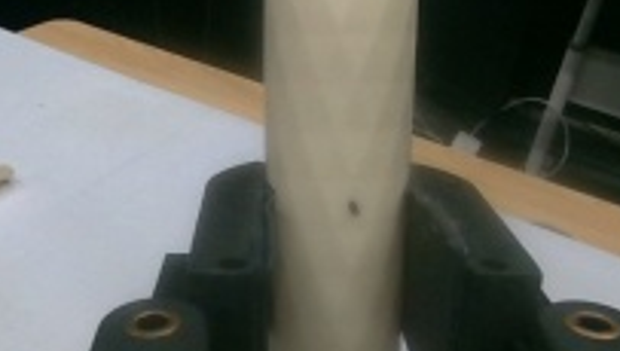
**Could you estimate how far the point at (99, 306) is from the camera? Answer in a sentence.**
Measured from the camera, the point at (99, 306) is 0.34 m away.

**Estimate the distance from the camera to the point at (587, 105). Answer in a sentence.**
Along the camera's viewing axis, the point at (587, 105) is 1.67 m out.

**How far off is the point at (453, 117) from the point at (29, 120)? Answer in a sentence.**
Measured point to point, the point at (29, 120) and the point at (453, 117) are 1.56 m apart.

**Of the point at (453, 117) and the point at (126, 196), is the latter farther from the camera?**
No.

